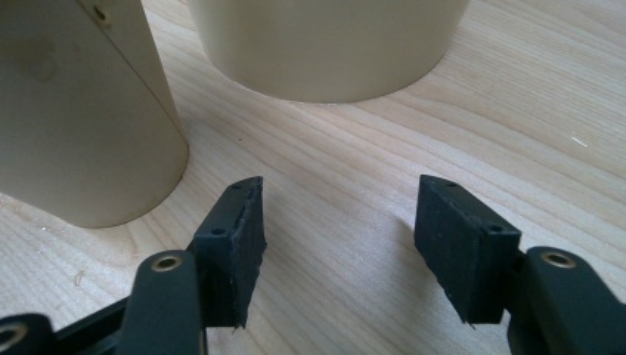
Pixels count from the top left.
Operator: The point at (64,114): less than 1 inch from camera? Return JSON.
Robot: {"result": false}
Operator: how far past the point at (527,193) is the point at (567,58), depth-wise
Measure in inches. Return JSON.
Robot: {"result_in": 1.5}
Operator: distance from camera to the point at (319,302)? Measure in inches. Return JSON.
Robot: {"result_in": 3.8}
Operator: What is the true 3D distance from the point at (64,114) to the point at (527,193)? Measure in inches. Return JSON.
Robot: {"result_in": 5.6}
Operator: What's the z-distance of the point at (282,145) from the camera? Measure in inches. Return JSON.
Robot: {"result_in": 5.1}
